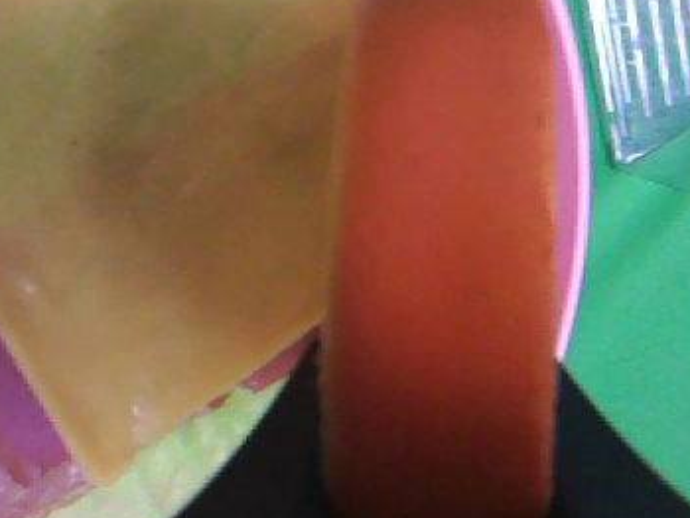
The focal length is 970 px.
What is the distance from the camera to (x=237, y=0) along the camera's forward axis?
0.556 feet

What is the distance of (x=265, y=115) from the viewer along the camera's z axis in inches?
6.84

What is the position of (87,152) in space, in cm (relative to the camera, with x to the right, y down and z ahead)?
(-4.1, -1.7, 15.9)

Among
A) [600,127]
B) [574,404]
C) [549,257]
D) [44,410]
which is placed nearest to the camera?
[549,257]

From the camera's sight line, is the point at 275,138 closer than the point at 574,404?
No

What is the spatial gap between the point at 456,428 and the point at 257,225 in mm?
103

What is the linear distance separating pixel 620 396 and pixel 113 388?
19.4 cm

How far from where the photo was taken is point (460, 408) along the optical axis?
77 millimetres

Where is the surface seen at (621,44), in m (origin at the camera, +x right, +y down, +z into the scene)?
(0.083, -0.064, 0.282)

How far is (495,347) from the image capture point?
0.250ft

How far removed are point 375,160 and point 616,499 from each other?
35mm

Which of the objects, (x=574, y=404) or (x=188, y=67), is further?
(x=188, y=67)

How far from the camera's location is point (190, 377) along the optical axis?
17.3 centimetres

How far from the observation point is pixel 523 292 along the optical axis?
7.6 centimetres

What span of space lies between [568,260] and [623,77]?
0.248ft

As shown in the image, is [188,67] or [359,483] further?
[188,67]

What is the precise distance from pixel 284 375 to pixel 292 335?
0.035ft

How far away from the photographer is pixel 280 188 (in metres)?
0.177

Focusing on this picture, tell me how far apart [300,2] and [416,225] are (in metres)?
0.109

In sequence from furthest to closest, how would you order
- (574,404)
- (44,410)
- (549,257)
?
(44,410)
(574,404)
(549,257)

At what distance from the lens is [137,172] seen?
164mm

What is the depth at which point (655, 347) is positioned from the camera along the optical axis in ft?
1.050

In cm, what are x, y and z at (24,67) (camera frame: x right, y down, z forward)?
(-5.0, -3.0, 15.4)
